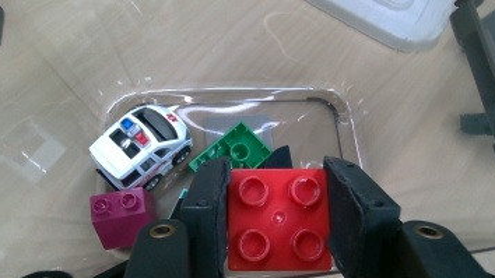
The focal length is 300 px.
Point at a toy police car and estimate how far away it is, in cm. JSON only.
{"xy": [139, 150], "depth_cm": 18.3}
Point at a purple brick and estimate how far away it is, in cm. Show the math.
Pixel: (122, 217)
Opposite edges: (119, 192), (128, 247)
Size in pixels = √((128 - 119)² + (247 - 192)²) = 56 px
Physical size ≈ 3.5 cm
Distance = focal length · physical size / size in pixels = 300 · 3.5 / 56 = 18.8 cm
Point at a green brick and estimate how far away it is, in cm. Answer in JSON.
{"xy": [237, 145], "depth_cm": 20.6}
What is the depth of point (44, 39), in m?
0.241
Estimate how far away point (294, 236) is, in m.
0.092
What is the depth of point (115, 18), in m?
0.254
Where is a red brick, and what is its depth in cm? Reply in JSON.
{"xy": [278, 218], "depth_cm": 9.4}
